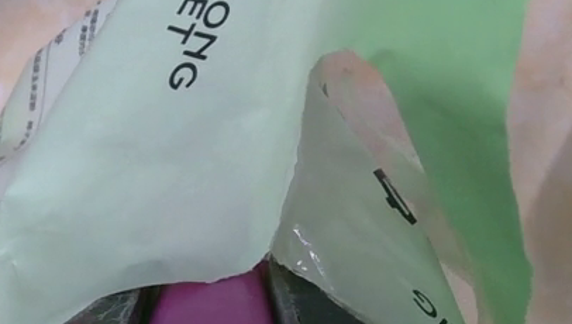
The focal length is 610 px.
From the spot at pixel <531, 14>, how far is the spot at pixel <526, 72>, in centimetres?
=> 4.3
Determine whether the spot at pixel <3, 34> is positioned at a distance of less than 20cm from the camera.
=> No.
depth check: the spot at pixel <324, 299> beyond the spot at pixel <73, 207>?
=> No.
